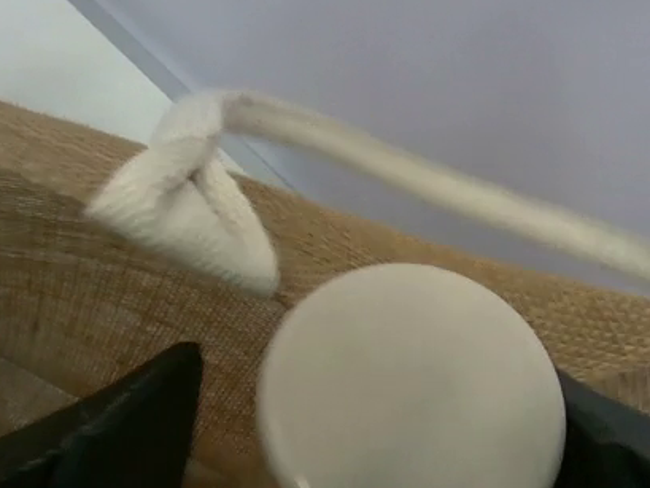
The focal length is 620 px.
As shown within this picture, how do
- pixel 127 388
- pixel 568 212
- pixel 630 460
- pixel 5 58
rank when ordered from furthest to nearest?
1. pixel 5 58
2. pixel 568 212
3. pixel 127 388
4. pixel 630 460

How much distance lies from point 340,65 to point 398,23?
1.98 inches

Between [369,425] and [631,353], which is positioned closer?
[369,425]

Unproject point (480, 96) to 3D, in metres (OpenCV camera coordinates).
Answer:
(0.075, -0.070, 0.298)

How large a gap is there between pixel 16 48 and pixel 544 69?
1.081 feet

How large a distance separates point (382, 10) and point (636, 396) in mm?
221

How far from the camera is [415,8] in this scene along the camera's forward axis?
0.295 metres

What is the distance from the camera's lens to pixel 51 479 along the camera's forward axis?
0.255 feet

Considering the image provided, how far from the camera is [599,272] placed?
0.316m

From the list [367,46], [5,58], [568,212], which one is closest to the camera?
[568,212]

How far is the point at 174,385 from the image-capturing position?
13.0 centimetres

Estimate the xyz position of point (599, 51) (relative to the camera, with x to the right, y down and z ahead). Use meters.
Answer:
(0.111, -0.077, 0.249)

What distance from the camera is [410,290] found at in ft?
0.342

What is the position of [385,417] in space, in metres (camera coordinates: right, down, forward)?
(0.009, 0.025, 0.090)

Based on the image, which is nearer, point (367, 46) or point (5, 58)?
point (367, 46)

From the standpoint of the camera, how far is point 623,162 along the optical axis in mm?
269

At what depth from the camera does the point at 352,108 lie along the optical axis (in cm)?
36.0

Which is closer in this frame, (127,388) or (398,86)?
(127,388)

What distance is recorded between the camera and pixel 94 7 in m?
0.448

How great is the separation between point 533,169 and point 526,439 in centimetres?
23.3

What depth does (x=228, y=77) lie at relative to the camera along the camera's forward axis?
41.8 centimetres

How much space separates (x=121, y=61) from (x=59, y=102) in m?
0.054
